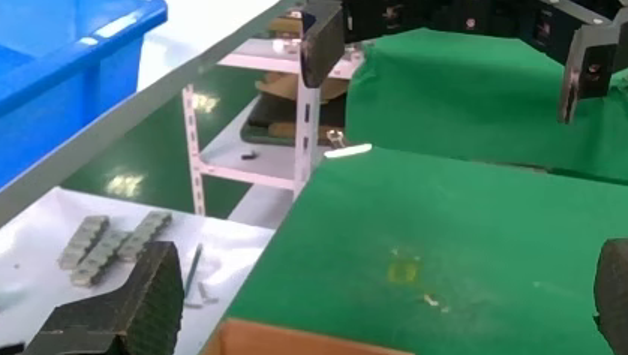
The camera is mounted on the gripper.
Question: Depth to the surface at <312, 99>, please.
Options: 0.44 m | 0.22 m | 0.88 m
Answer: 0.88 m

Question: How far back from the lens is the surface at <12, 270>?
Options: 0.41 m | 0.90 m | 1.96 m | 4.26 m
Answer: 0.90 m

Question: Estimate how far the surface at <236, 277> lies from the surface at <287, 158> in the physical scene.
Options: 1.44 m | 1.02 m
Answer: 1.02 m

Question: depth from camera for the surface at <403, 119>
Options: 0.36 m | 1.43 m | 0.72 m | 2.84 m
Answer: 1.43 m

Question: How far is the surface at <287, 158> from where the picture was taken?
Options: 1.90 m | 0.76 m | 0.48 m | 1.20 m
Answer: 1.90 m

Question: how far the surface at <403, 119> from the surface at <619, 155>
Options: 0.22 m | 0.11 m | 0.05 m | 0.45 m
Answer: 0.45 m

